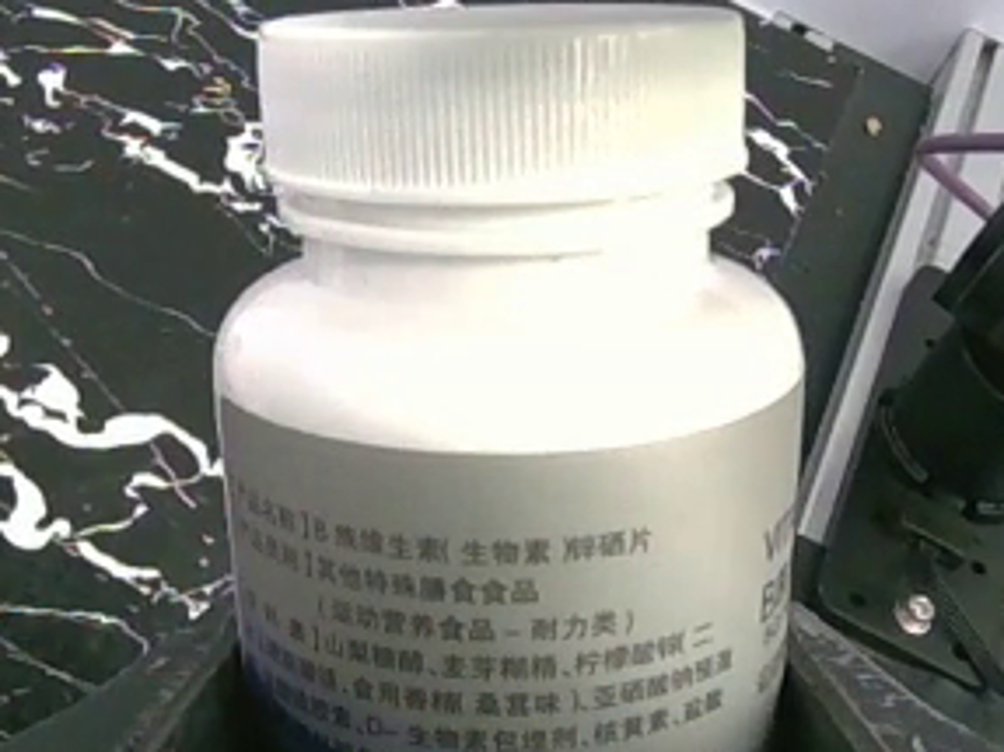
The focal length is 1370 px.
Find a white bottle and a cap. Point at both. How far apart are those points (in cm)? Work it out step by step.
White bottle: pixel (508, 582), depth ≈ 10.0 cm
Cap: pixel (502, 127), depth ≈ 9.3 cm
Difference in the image plane ≈ 3.2 cm
Depth difference = 10.0 - 9.3 = 0.7 cm
Distance = sqrt(difference in the image plane^2 + depth difference^2) = sqrt(3.2^2 + 0.7^2) = 3.3 cm
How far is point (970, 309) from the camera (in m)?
0.44
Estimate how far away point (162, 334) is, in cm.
46.6
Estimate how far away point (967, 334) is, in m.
0.47
